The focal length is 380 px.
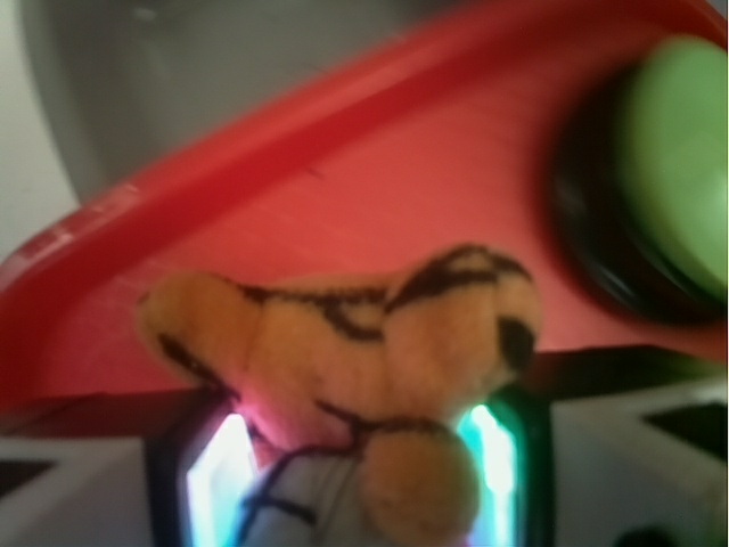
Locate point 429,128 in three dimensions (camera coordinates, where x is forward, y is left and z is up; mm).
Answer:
(110, -25, 44)

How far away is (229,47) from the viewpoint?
174 mm

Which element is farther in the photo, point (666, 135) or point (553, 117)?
point (553, 117)

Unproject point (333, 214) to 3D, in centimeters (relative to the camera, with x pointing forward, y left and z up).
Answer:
(10.9, 0.4, 1.9)

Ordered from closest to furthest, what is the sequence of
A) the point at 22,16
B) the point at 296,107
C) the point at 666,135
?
the point at 666,135, the point at 296,107, the point at 22,16

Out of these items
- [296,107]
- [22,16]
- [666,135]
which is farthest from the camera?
[22,16]

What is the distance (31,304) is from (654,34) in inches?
8.43

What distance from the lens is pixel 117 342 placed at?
0.11 metres

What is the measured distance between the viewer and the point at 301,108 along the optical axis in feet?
0.32

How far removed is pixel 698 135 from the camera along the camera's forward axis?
0.07 meters

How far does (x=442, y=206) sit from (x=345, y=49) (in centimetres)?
11.1

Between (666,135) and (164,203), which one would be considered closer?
(666,135)

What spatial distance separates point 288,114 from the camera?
0.10 metres

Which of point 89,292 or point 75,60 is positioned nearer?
point 89,292

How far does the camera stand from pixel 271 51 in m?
0.17

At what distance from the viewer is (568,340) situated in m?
0.10

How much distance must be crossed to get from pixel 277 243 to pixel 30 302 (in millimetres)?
74

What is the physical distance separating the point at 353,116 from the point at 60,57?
4.66 inches

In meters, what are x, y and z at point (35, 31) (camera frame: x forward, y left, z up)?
(0.128, 0.121, 0.097)

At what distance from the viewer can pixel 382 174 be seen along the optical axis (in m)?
0.11

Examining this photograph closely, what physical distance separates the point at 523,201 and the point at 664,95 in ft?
0.14

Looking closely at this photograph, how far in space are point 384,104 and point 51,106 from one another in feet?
0.39

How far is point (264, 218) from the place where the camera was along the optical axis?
0.11 m
